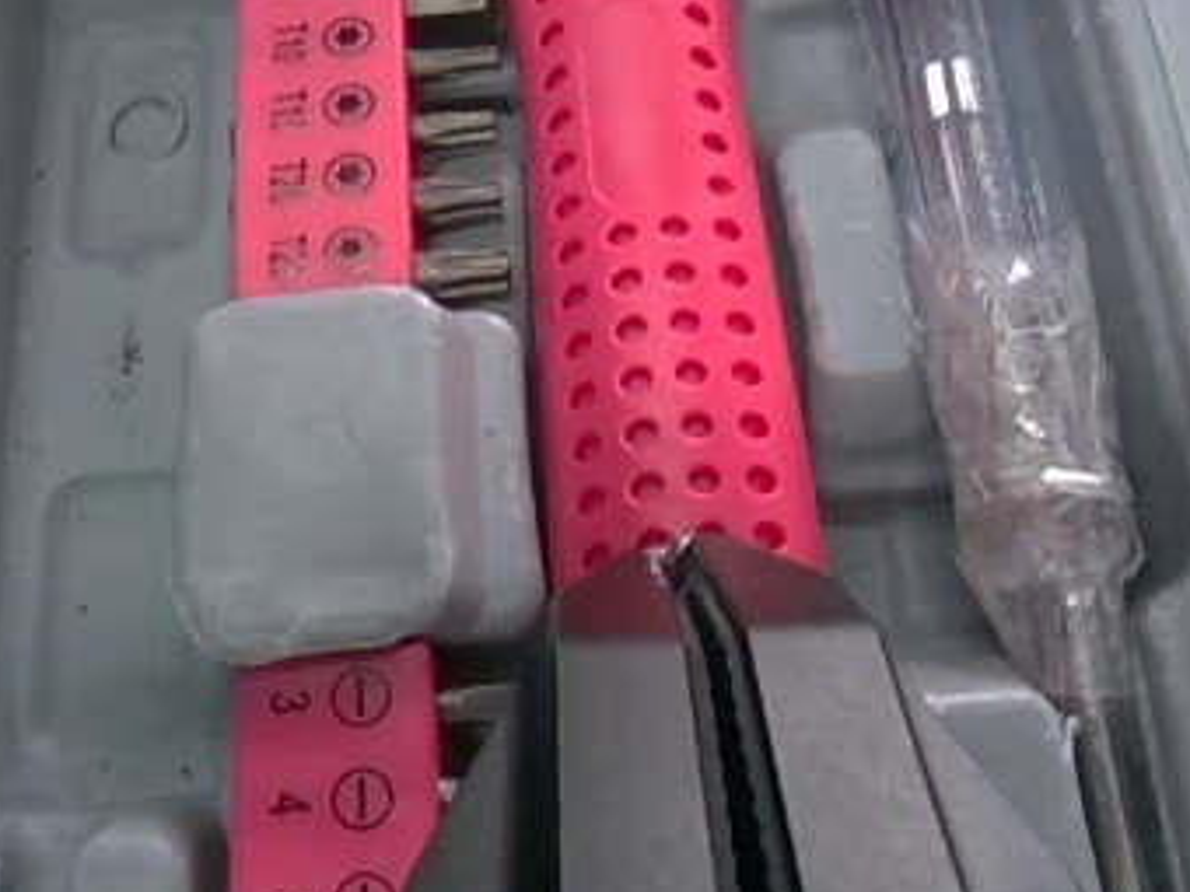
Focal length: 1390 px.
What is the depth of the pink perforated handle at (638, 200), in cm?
12.2
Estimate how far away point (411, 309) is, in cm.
11.9
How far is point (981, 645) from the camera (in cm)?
11.2
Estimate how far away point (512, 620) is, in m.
0.113
